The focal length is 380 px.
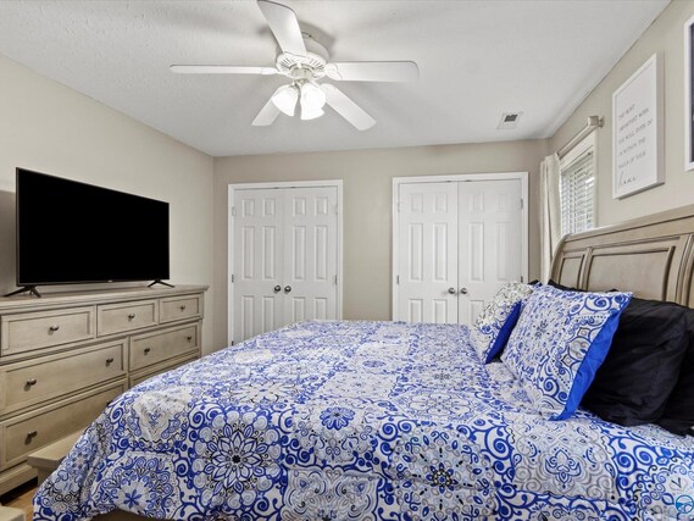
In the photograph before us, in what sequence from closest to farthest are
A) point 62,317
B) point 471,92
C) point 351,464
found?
point 351,464, point 62,317, point 471,92

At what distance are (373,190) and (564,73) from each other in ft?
6.92

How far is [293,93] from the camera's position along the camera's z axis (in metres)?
2.21

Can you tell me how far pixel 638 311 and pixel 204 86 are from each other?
9.52 feet

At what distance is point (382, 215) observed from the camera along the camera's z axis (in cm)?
417

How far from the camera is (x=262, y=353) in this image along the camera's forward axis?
76.9 inches

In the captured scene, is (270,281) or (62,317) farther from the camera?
(270,281)

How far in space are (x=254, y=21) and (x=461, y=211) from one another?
271cm

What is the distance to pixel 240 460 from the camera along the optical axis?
3.92 ft

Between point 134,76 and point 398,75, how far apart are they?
6.12ft

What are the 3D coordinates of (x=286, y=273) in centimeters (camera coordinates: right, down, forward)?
(-70, 16, 441)

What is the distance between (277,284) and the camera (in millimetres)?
4431

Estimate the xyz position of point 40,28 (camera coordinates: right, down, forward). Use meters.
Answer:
(-1.68, -1.27, 2.12)

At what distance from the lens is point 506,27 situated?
2012mm

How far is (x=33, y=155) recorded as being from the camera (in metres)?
2.60

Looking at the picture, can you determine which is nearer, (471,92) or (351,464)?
(351,464)

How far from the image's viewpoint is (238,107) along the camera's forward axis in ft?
10.3

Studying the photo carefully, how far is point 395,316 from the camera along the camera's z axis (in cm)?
409

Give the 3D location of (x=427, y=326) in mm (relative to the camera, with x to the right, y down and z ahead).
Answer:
(599, 487, 2761)

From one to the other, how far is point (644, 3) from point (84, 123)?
3.67 metres

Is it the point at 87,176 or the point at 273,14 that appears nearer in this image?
the point at 273,14

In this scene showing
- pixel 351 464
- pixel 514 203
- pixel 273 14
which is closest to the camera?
pixel 351 464

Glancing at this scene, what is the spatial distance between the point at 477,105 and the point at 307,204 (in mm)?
2093
